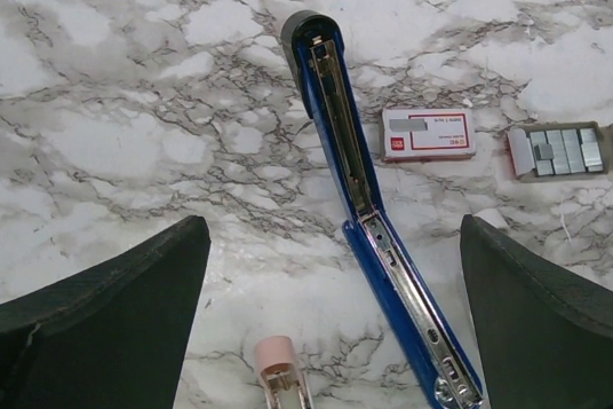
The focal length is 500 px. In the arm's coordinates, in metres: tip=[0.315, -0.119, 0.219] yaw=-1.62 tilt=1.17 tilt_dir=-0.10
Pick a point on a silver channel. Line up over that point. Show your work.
Silver channel: pixel (458, 393)
Where the gripper would land: (312, 276)
Offset right in the image ≈ 0.095 m
Offset up in the image ≈ -0.075 m
Image right, in the arm's axes = (cos(yaw), sin(yaw)) = (cos(-1.62), sin(-1.62)) = (-0.049, -0.999)
Image up, in the arm's axes = (-sin(yaw), cos(yaw)) = (0.999, -0.049)
Move = offset right × image right + offset up × image up = 0.095 × (-0.049, -0.999) + (-0.075) × (0.999, -0.049) = (-0.080, -0.091) m
New position = tip + move = (0.315, -0.119) + (-0.080, -0.091) = (0.235, -0.210) m
Distance to move = √((-0.080)² + (-0.091)²) = 0.121 m
Lined up already (within 0.02 m)? 0.121 ≥ 0.02, so no
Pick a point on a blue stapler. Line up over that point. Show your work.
Blue stapler: pixel (313, 46)
Where the gripper would land: (312, 276)
Offset right in the image ≈ -0.005 m
Offset up in the image ≈ 0.104 m
Image right, in the arm's axes = (cos(yaw), sin(yaw)) = (cos(-1.62), sin(-1.62)) = (-0.049, -0.999)
Image up, in the arm's axes = (-sin(yaw), cos(yaw)) = (0.999, -0.049)
Move = offset right × image right + offset up × image up = -0.005 × (-0.049, -0.999) + 0.104 × (0.999, -0.049) = (0.104, 0.000) m
New position = tip + move = (0.315, -0.119) + (0.104, 0.000) = (0.419, -0.119) m
Distance to move = √(0.104² + 0.000²) = 0.104 m
Lined up already (within 0.02 m)? 0.104 ≥ 0.02, so no
